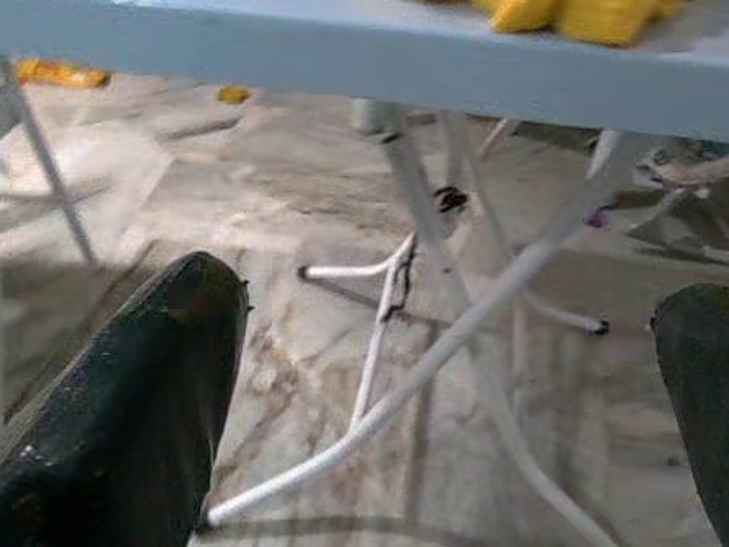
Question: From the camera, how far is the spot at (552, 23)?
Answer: Approximately 325 mm

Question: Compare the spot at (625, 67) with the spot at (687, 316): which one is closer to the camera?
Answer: The spot at (687, 316)

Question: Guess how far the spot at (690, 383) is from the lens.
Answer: Approximately 91 mm

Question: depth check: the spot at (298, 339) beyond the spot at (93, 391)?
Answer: Yes

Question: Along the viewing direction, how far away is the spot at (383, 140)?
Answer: Approximately 634 mm

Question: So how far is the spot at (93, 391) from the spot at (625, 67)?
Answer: Approximately 318 mm

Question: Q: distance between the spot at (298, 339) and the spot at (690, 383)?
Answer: Approximately 1109 mm

